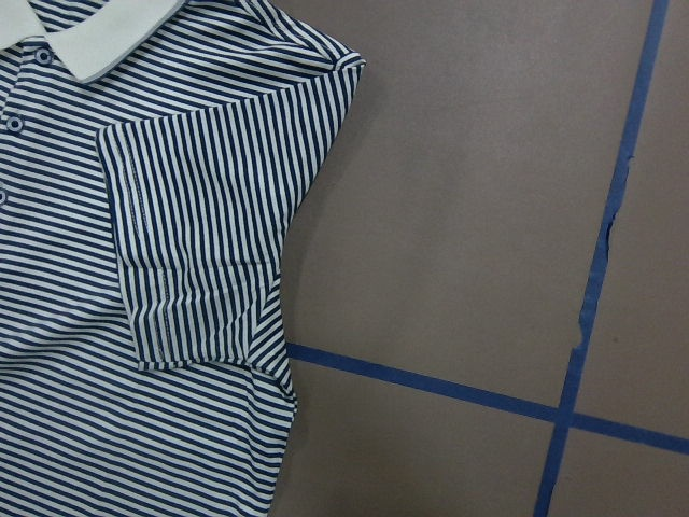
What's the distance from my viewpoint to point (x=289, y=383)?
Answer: 318 mm
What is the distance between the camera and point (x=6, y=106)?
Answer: 330 mm
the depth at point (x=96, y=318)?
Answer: 322 mm
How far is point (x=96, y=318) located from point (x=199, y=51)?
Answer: 189 mm
